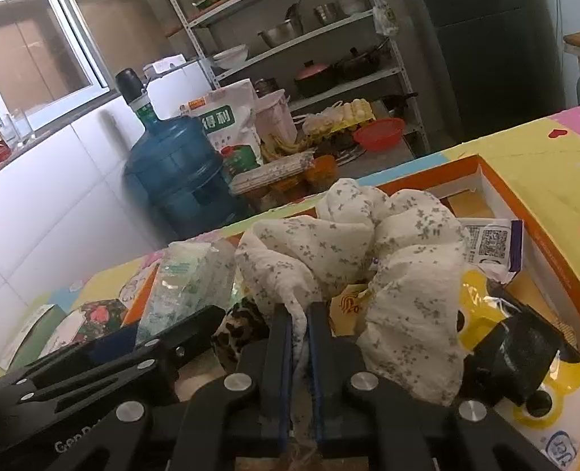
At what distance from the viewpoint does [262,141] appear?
1374 millimetres

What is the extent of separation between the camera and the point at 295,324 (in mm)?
111

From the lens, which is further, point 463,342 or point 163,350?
point 163,350

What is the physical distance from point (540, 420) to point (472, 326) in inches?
1.56

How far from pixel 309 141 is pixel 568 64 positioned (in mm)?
1507

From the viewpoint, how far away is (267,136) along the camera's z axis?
4.511 feet

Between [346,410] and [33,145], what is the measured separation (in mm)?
914

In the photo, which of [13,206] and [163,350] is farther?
[13,206]

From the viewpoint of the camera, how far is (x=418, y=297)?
10.3 cm

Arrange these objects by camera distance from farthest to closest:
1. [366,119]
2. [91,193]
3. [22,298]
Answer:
[366,119]
[91,193]
[22,298]

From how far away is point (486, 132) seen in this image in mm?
1592

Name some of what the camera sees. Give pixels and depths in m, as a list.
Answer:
- cream speckled cloth (361, 246): 0.129 m

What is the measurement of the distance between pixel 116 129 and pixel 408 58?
1.693 metres

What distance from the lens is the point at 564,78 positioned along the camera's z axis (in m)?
1.328

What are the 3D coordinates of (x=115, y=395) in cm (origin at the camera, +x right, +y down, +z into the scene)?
(-5.7, 5.2, 9.4)

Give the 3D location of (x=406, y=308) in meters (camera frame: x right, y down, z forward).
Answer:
(0.036, 0.023, 0.103)

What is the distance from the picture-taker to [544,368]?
79mm

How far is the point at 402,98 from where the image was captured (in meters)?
1.748
